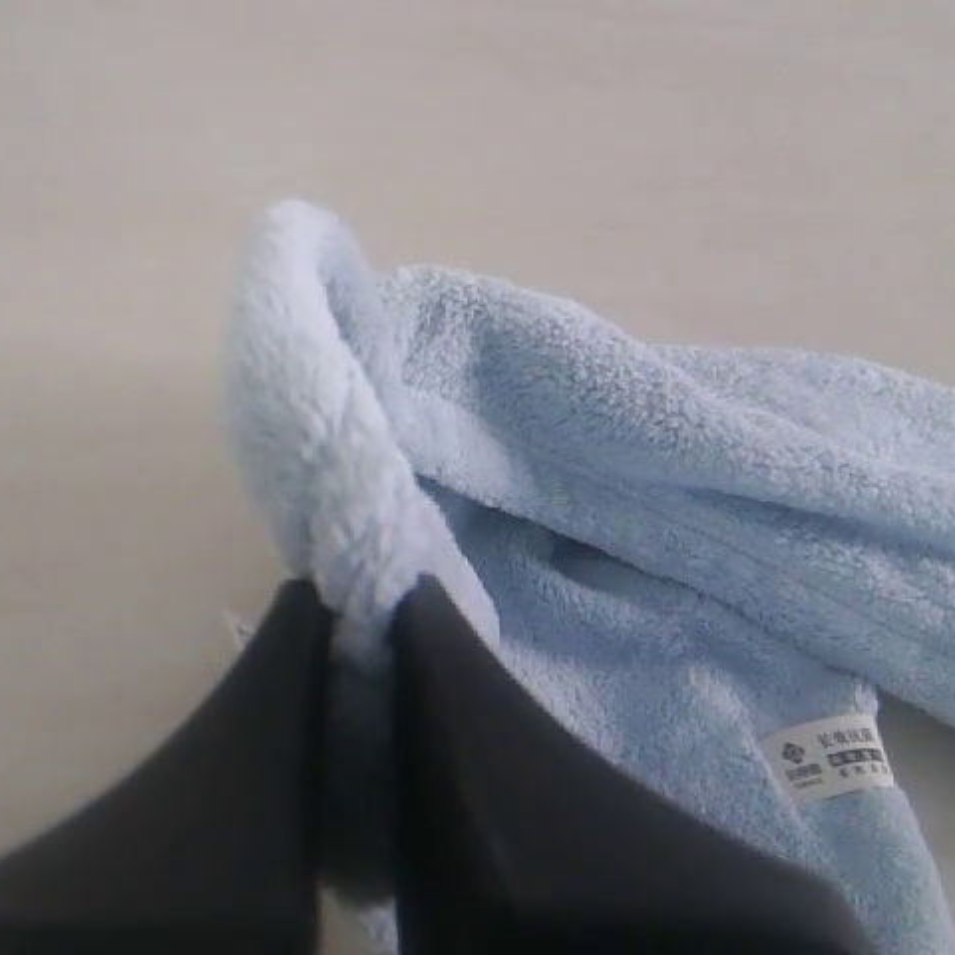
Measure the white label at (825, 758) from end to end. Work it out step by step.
Physical size ≈ 3.1 cm
Edges: (773, 768), (883, 748)
Size in pixels = √((883 − 773)² + (768 − 748)²) = 112 px
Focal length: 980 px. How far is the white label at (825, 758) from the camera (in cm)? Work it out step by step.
Depth = focal length × physical size / size in pixels = 980 × 3.1 / 112 = 27.1 cm
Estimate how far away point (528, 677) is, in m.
0.275
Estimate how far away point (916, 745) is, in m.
0.292
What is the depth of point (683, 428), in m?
0.266
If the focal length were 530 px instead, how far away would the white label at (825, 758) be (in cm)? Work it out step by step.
Depth = focal length × physical size / size in pixels = 530 × 3.1 / 112 = 14.7 cm
